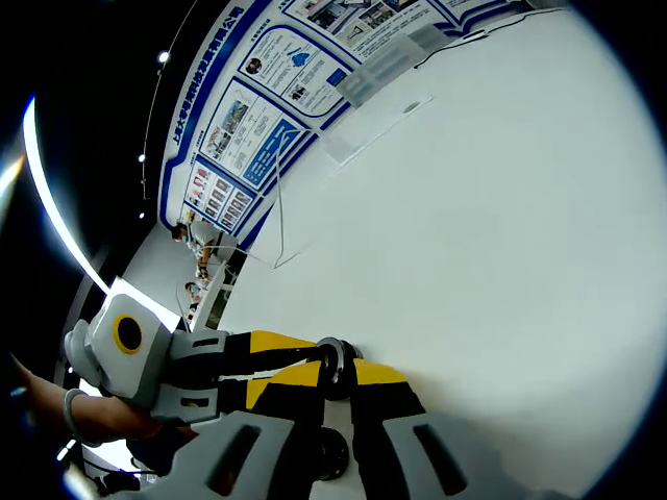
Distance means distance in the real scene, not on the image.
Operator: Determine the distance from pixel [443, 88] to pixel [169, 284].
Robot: That's roughly 187.2 inches.
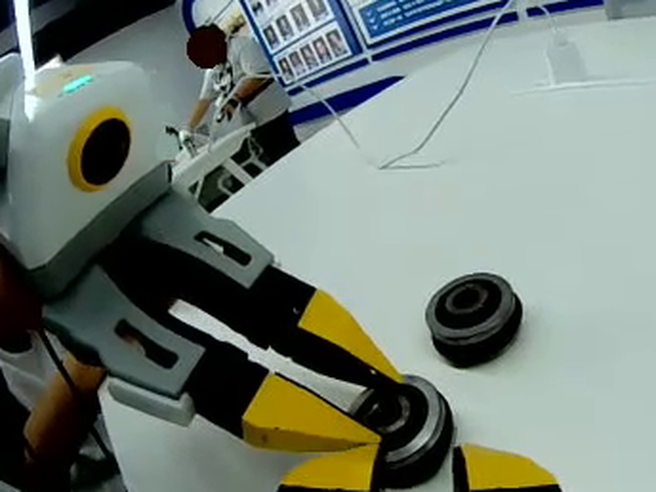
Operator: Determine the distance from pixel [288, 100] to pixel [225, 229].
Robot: That's roughly 95.6 inches.
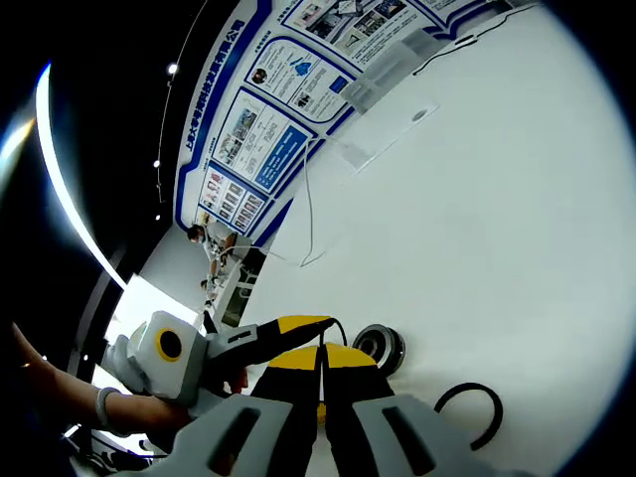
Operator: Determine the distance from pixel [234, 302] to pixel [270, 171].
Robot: That's roughly 65.1 inches.
